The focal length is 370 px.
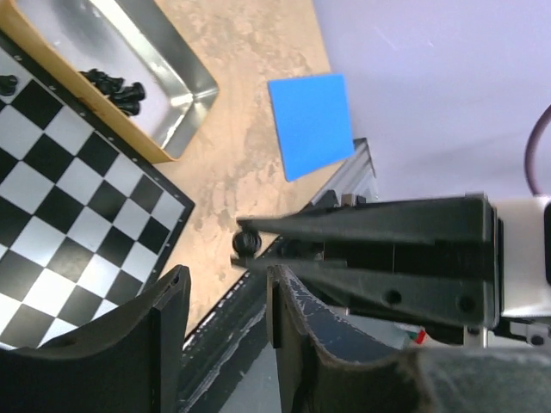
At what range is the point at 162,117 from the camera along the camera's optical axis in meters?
0.41

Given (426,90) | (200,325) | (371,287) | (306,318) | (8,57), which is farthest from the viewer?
(426,90)

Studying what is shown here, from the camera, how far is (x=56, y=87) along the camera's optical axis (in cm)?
30.7

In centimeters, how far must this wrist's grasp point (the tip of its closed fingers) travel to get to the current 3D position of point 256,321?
40.4

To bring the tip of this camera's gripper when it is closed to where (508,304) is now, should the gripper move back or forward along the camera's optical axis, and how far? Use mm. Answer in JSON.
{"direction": "forward", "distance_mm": 39}

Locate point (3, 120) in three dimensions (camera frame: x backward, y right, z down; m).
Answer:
(-0.274, -0.213, -0.068)

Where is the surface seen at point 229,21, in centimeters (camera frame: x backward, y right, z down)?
(-50.7, -6.4, -25.5)

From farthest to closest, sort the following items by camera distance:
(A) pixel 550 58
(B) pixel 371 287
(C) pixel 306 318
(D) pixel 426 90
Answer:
(D) pixel 426 90 → (A) pixel 550 58 → (B) pixel 371 287 → (C) pixel 306 318

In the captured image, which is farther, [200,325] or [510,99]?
[510,99]

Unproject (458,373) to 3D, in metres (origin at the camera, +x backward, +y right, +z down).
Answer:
(-0.032, 0.016, 0.014)

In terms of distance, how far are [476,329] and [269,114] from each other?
45.5cm

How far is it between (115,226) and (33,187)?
82 mm

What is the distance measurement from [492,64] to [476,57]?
28mm

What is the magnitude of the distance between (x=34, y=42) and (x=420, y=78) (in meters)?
0.64

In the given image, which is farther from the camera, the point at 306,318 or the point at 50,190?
the point at 50,190

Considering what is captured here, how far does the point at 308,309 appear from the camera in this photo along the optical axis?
96 mm

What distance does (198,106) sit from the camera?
43.3 cm

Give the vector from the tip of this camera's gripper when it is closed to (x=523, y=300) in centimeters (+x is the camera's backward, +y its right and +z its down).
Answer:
(-3.6, 13.5, 1.9)

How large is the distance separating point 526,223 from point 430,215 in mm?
45

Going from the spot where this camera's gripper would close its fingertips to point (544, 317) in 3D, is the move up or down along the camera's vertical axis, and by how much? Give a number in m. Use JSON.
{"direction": "down", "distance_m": 0.038}

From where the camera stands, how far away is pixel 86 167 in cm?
32.7

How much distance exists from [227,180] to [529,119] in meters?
0.54

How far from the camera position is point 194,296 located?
447 millimetres

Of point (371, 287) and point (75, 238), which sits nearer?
point (371, 287)

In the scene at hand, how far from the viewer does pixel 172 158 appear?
1.202 ft

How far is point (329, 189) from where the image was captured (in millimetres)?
712

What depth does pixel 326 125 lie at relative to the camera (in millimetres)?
694
